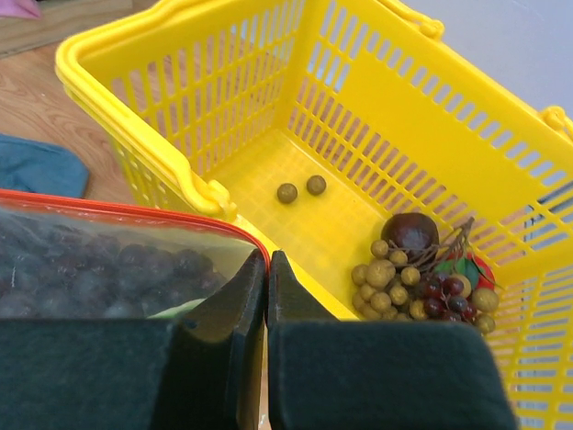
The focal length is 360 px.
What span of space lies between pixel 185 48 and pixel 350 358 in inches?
12.64

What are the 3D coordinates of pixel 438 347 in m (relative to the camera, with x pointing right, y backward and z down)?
(0.014, -0.032, 0.012)

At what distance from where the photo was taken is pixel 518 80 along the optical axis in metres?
0.545

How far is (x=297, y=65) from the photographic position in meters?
0.463

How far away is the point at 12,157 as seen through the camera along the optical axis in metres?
0.410

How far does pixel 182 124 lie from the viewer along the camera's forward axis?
35.6 centimetres

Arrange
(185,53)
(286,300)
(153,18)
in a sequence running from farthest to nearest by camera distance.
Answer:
(185,53) → (153,18) → (286,300)

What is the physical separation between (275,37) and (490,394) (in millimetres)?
423

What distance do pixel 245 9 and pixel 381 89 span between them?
0.599ft

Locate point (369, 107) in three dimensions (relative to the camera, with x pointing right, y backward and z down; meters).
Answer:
(0.104, -0.445, -0.135)

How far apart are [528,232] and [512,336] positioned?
0.396 ft

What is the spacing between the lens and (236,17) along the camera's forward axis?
0.326m

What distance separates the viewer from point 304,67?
462 millimetres

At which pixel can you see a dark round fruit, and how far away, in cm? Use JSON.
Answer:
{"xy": [411, 233], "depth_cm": 45.0}

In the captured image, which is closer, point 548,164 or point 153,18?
point 153,18

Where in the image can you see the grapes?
[104,270]

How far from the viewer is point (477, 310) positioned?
40.2 centimetres

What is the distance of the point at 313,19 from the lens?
1.363 ft

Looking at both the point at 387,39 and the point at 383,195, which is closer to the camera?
the point at 387,39
